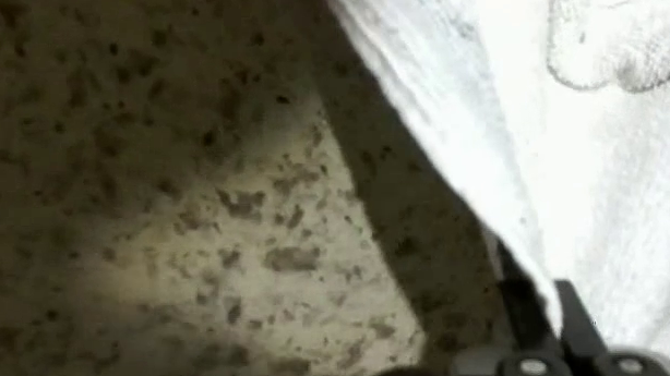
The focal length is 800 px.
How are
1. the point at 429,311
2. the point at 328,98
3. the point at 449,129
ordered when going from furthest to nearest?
the point at 429,311 > the point at 328,98 > the point at 449,129

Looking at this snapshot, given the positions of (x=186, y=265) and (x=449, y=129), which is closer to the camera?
(x=449, y=129)

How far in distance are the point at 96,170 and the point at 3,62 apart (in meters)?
0.032

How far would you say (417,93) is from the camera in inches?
6.25

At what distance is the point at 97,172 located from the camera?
0.204 metres

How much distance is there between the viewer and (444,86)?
15.9 cm

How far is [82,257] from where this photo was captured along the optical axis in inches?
8.19

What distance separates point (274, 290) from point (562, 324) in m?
0.104

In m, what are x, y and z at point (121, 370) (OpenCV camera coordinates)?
(-0.058, 0.050, 0.219)

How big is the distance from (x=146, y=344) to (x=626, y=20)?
0.153 m

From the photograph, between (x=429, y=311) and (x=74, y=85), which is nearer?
(x=74, y=85)

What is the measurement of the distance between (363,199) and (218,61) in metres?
0.056

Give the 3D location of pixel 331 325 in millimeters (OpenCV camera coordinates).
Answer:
(-1, 41, 236)

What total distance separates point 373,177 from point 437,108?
0.072m

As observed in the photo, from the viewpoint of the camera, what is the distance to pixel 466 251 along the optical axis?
0.245 meters

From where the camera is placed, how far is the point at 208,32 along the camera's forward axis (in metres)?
0.204

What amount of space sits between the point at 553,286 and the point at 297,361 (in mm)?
104

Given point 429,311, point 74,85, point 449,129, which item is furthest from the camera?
point 429,311

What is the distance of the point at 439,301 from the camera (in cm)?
24.7

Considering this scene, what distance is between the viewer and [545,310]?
0.148m

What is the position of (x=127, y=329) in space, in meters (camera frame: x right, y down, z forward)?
(-0.056, 0.038, 0.217)

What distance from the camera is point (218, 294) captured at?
0.730 feet
